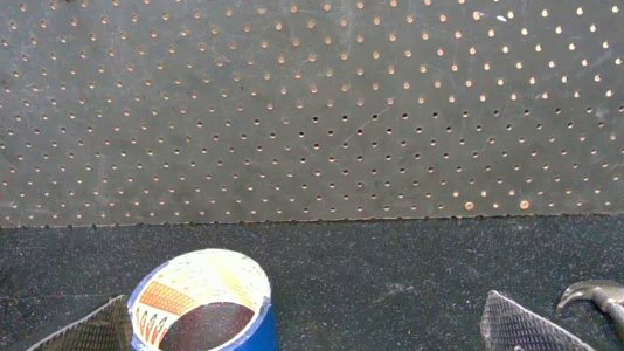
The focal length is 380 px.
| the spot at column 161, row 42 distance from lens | 31.3 cm |
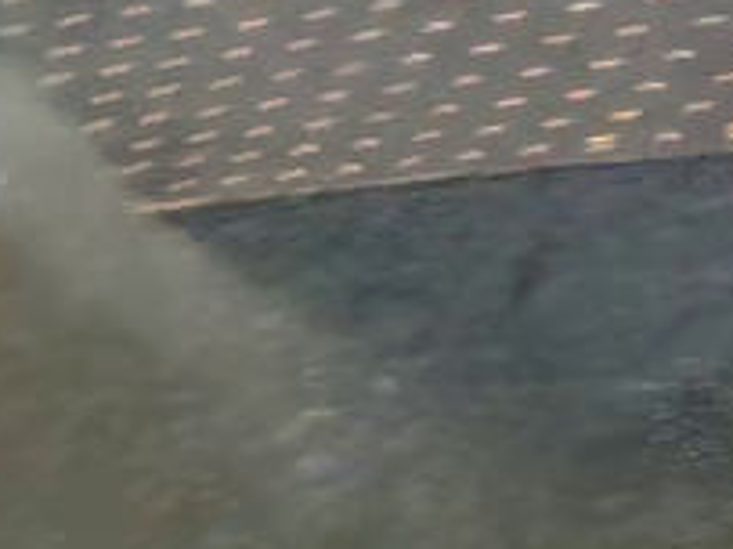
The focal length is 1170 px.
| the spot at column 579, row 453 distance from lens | 38.0 cm |
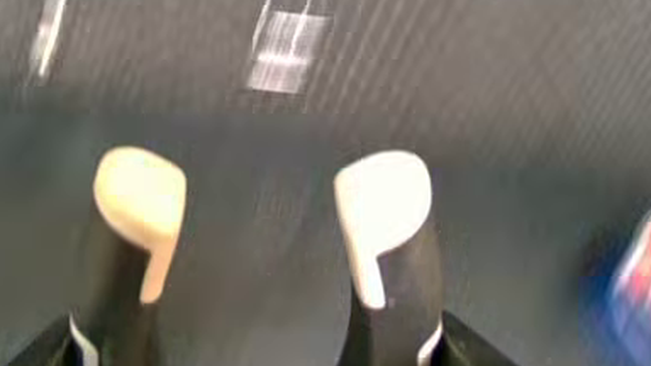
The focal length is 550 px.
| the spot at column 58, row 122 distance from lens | 41.1 cm |
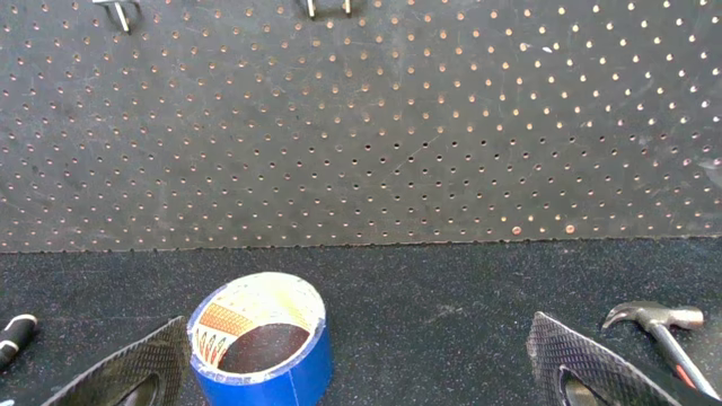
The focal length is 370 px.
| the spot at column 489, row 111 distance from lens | 30.8 cm |
